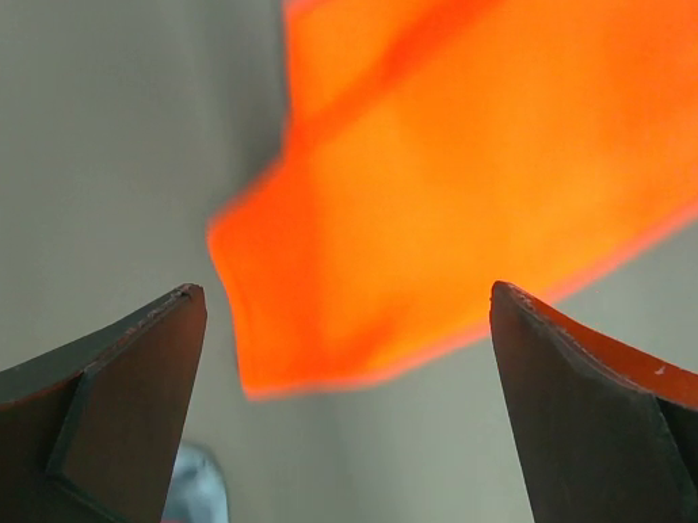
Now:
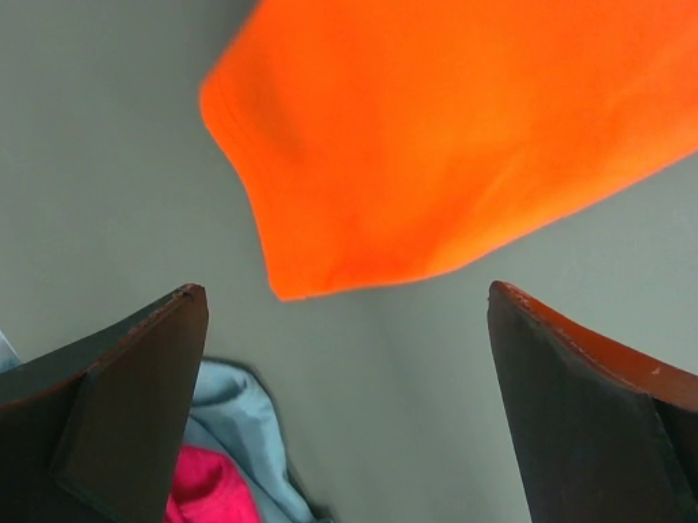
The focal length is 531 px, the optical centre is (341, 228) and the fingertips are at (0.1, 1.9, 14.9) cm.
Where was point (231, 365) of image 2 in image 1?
[194, 447]
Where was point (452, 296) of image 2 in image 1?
[394, 399]
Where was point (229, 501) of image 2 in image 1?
out of view
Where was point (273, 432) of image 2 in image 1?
[221, 514]
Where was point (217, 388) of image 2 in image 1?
[181, 467]
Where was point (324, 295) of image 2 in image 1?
[285, 391]
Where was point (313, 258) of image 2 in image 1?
[280, 358]
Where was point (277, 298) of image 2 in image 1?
[243, 393]
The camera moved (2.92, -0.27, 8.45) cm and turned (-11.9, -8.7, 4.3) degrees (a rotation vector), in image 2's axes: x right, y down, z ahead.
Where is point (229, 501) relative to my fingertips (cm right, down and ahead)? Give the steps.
In image 1: out of view, so can't triangulate
Estimated depth ≈ 27.5 cm
Right of the camera ≈ -5.9 cm
Down from the camera ≈ 14.3 cm
Offset = (right, down, depth) − fingertips = (-5.9, 14.3, 27.5) − (0.1, 1.9, 14.9) = (-6.0, 12.4, 12.6) cm
Between the fingers? no
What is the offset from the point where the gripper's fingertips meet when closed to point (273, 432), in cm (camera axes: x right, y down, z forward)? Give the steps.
In image 1: (221, 514)
Lens distortion: small
Corrected for the turn = (221, 514) rotated by (11.9, 8.7, -4.3) degrees = (326, 385)
Parallax in x = 326 − 273 = 53 px
Pixels from centre = 326 − 341 = -15 px
Depth = (focal length × move right − pixels from centre × move ahead) / parallax = (531 × 2.92 − (-15) × 8.45) / 53 = (1550.52 − (-126.75)) / 53 = 1677.27 / 53 = 31.6 cm
Right of the camera = (x − centre x) × depth / focal length = (273 − 341) × 31.6 / 531 = -4.0 cm
Down from the camera = (y − centre y) × depth / focal length = (432 − 228) × 31.6 / 531 = 12.1 cm
Offset = (right, down, depth) − fingertips = (-4.0, 12.1, 31.6) − (0.1, 1.9, 14.9) = (-4.1, 10.2, 16.7) cm
Between the fingers? no
